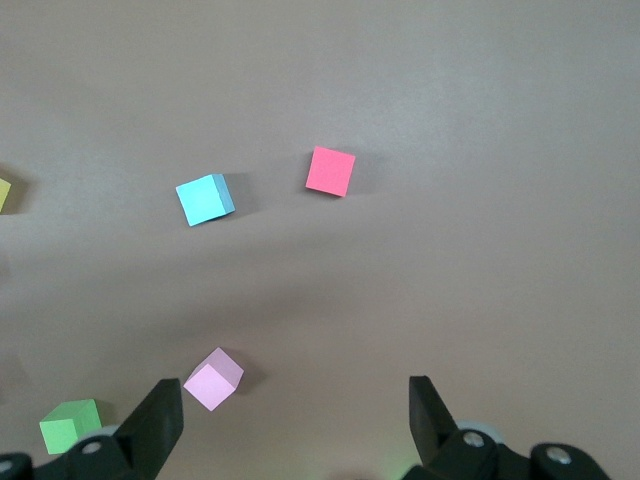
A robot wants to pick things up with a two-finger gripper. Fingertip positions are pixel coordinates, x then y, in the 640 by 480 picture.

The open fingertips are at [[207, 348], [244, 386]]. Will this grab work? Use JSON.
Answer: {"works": true}

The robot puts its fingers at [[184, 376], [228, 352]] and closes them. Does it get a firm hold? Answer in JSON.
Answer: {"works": true}

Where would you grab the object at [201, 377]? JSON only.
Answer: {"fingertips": [[198, 356], [234, 394]]}

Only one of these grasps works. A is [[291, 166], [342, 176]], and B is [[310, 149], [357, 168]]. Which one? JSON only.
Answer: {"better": "B", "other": "finger_hits_object"}

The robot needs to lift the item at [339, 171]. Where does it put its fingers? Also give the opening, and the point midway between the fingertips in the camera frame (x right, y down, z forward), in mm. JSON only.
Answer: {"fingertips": [[305, 165], [356, 178]], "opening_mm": 80, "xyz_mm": [12, -106, 588]}

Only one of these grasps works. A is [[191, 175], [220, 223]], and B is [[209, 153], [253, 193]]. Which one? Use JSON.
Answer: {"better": "A", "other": "slips"}

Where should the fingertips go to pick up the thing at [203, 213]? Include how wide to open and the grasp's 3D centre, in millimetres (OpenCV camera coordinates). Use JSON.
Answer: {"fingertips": [[187, 178], [231, 218]], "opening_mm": 88, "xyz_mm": [-172, -65, 590]}

